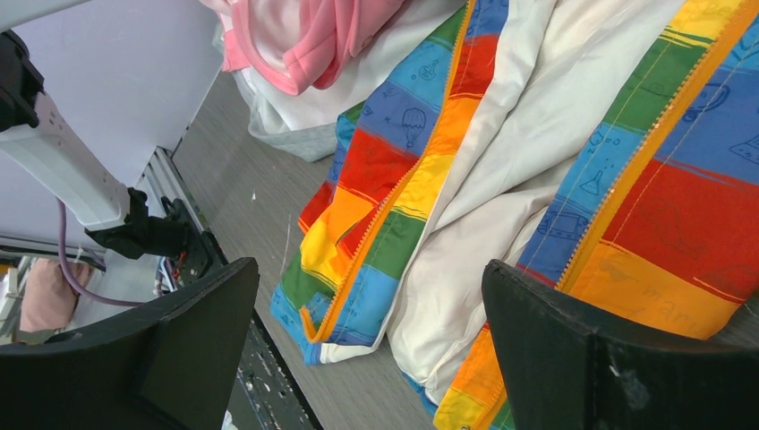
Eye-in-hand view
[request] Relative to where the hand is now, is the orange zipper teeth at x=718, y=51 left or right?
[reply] right
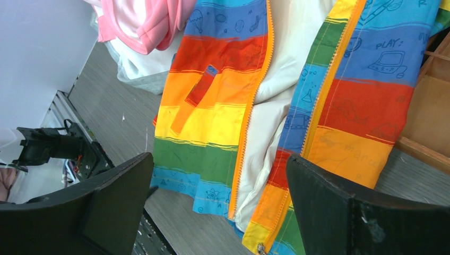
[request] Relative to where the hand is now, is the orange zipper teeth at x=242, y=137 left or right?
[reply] right
